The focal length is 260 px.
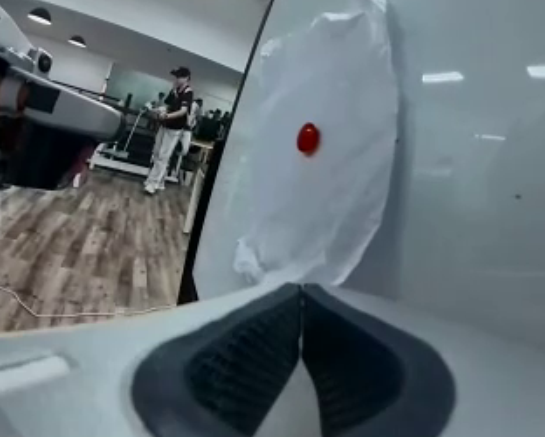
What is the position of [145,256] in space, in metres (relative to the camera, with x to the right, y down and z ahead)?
(-1.042, 0.337, 2.163)

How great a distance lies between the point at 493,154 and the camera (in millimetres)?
98

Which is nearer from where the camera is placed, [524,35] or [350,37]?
[524,35]

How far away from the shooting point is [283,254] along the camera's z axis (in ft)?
0.790

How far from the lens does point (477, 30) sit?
0.098 meters

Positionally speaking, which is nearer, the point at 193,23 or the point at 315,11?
the point at 315,11

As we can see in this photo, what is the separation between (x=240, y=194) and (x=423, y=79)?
0.310m

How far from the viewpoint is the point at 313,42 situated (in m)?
0.243

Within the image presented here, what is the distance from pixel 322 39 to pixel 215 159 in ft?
1.291

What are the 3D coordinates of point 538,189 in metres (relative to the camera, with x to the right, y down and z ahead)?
(0.111, -0.005, 0.080)

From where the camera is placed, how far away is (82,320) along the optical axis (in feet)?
4.352

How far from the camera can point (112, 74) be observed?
13.259 feet

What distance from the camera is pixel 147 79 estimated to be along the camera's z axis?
4.212m

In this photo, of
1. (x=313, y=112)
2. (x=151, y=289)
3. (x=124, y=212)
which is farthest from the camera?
(x=124, y=212)

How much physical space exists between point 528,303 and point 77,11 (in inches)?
188.60

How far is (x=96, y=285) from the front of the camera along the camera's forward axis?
1.623 m

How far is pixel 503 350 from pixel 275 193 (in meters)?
0.240

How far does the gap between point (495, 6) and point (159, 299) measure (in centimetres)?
198.2

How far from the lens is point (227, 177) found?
0.482 metres

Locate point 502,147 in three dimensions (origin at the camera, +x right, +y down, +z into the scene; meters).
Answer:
(0.108, -0.028, 0.094)

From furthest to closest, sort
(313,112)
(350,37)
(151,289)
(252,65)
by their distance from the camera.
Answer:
1. (151,289)
2. (252,65)
3. (313,112)
4. (350,37)

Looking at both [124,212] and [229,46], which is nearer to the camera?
[124,212]

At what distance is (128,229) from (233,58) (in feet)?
9.818
